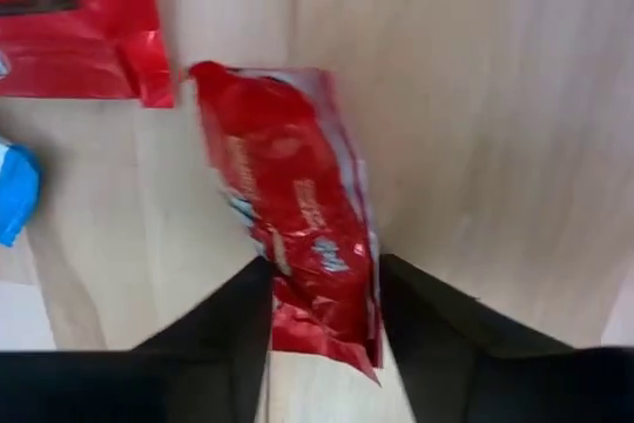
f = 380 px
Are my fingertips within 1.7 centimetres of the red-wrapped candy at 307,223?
No.

